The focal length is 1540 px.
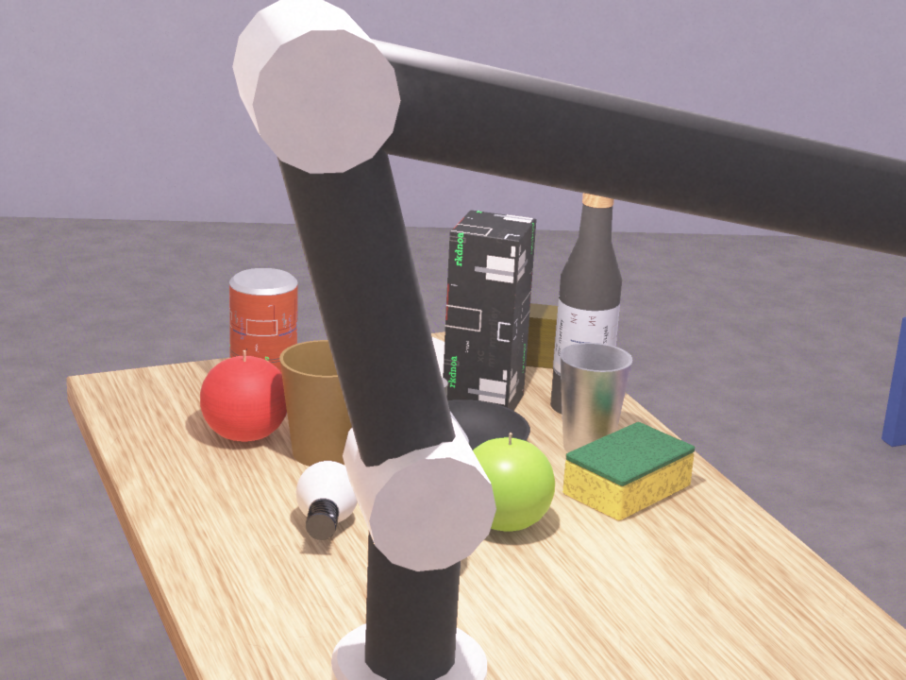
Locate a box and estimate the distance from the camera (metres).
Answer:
[488,307], 1.462 metres

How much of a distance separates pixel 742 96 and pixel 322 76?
3170 millimetres

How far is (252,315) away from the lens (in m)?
1.48

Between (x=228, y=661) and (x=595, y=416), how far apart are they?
45.2 centimetres

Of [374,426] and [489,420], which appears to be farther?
[489,420]

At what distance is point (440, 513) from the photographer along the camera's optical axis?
0.98 metres

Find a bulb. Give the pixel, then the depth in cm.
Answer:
(325, 498), 127.0 cm

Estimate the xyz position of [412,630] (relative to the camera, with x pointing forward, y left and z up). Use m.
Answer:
(1.030, 0.027, -0.194)

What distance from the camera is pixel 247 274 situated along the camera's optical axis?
1.50m

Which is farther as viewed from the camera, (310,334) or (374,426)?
(310,334)

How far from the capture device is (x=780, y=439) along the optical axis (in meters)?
2.92

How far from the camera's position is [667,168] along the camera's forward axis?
95.2cm

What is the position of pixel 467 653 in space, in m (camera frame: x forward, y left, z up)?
(1.083, -0.010, -0.220)

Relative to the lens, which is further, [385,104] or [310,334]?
[310,334]

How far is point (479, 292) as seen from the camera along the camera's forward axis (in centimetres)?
145.9

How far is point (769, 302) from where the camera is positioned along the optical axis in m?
3.59

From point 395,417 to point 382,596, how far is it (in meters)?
0.14

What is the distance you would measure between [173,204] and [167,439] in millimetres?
2539

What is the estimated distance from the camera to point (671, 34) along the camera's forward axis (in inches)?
149.95
